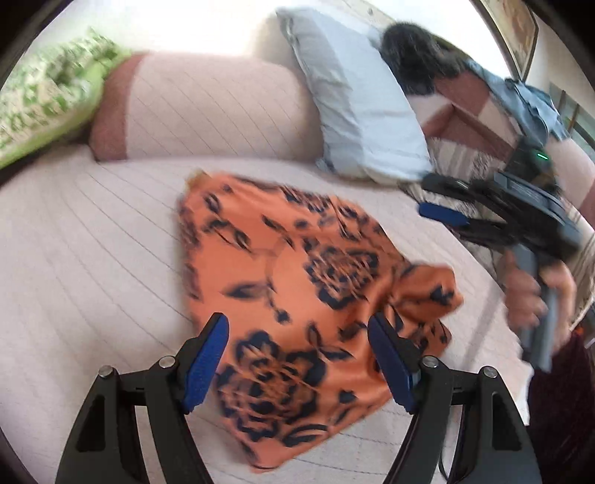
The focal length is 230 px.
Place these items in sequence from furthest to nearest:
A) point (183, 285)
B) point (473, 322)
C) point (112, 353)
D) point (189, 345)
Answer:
1. point (473, 322)
2. point (183, 285)
3. point (112, 353)
4. point (189, 345)

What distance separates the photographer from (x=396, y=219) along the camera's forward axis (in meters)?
0.450

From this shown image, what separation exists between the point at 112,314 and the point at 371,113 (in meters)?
0.531

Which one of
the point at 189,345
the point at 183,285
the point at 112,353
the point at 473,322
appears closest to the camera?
the point at 189,345

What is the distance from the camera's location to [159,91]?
28.4cm

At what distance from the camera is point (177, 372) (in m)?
0.066

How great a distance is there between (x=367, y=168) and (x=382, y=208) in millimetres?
96

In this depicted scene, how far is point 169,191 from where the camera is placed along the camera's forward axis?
0.279 m

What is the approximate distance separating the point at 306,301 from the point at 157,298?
0.445 ft

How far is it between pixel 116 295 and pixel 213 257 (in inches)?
4.26

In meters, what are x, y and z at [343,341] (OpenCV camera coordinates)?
(0.035, 0.065, 0.159)

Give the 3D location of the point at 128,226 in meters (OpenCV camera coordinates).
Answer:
(-0.200, -0.034, 0.216)

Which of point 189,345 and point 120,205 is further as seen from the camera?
point 120,205

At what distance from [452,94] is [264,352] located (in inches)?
35.81

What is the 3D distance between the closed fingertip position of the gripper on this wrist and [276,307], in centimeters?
3.7

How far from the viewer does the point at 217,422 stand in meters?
0.129

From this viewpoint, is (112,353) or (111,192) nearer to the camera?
(112,353)

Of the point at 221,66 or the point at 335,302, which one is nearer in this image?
the point at 335,302

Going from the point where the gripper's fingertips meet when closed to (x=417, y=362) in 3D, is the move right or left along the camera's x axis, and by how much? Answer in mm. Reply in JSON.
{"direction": "right", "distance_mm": 46}

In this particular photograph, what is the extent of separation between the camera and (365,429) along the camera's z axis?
0.152m

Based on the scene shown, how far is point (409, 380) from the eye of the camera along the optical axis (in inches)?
2.54

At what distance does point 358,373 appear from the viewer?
14.3cm

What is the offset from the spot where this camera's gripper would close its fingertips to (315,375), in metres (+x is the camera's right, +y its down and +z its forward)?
(0.013, 0.045, 0.005)

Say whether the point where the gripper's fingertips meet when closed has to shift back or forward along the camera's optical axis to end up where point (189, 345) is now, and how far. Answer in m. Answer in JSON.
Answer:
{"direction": "back", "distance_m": 0.050}

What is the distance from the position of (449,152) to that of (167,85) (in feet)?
2.668

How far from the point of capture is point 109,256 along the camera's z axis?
0.596 ft

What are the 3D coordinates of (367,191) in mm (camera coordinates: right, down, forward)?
(163, -145, 491)
